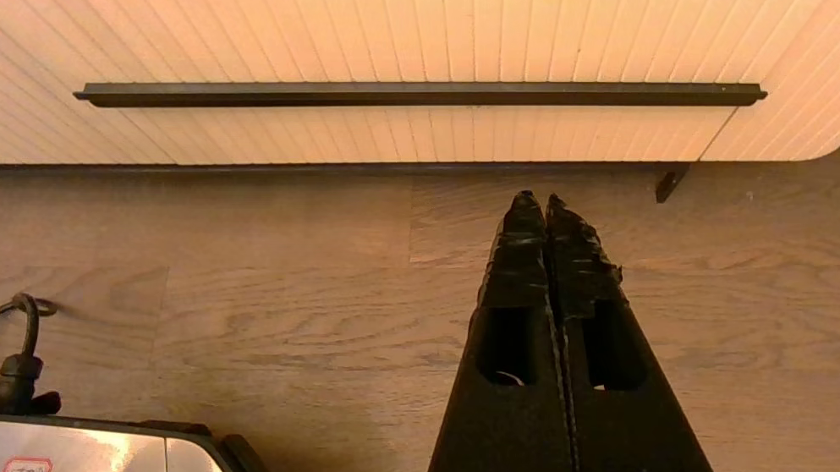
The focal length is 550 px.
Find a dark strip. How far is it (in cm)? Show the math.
Pixel: (420, 94)
Edges: (74, 95), (767, 95)
Span in the image = 767 - 74 = 693 px
True span ≈ 59.6 cm
Depth = focal length * true span / span in the image = 550 * 59.6 / 693 = 47.3 cm
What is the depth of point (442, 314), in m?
0.68
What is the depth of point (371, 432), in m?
0.63
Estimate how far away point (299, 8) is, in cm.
38.9
